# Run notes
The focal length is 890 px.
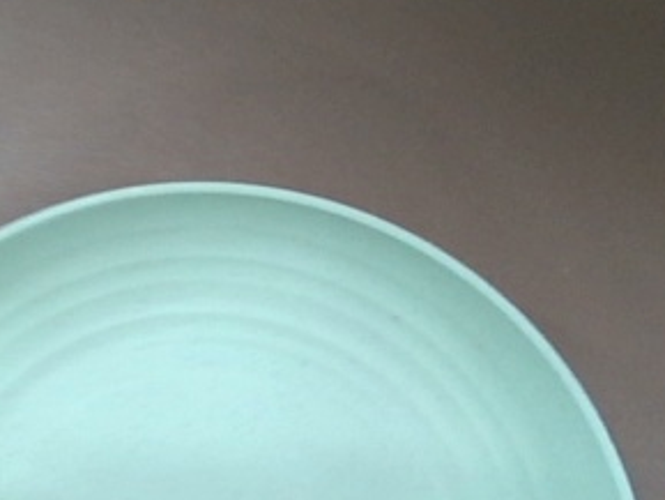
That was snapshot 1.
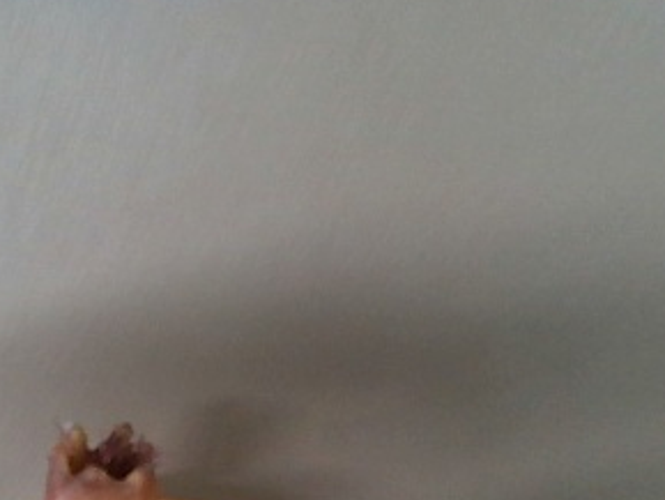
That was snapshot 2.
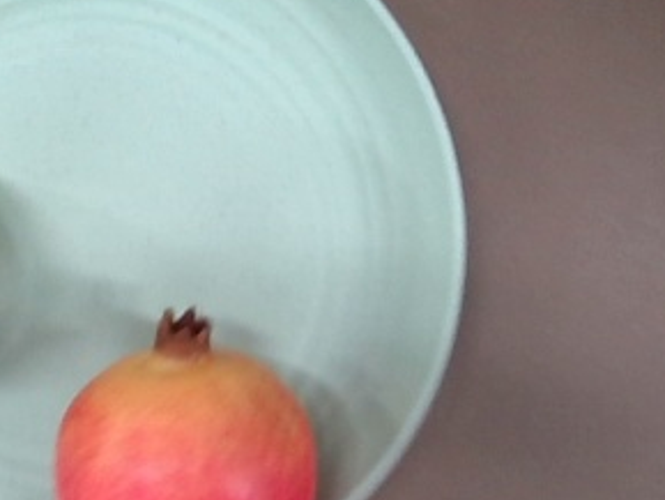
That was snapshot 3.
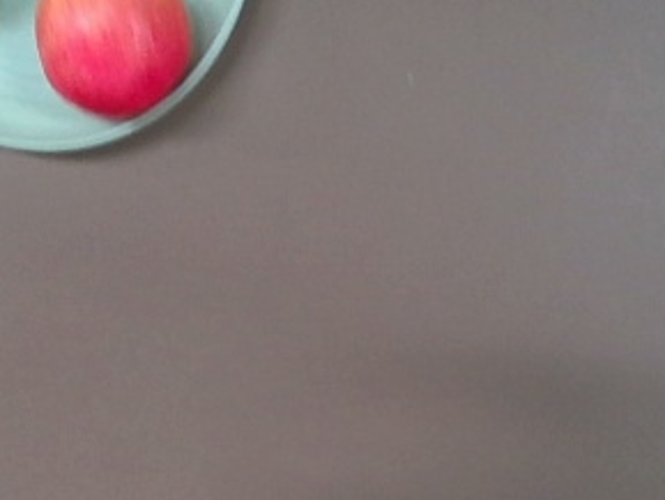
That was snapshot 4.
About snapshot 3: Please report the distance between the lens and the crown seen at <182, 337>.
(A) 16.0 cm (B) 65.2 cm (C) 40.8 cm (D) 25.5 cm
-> D
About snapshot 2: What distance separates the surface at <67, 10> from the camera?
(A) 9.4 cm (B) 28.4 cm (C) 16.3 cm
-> C
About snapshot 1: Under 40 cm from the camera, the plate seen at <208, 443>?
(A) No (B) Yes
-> B
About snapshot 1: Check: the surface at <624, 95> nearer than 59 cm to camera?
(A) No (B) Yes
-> B
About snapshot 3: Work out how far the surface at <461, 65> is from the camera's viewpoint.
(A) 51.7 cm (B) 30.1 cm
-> B
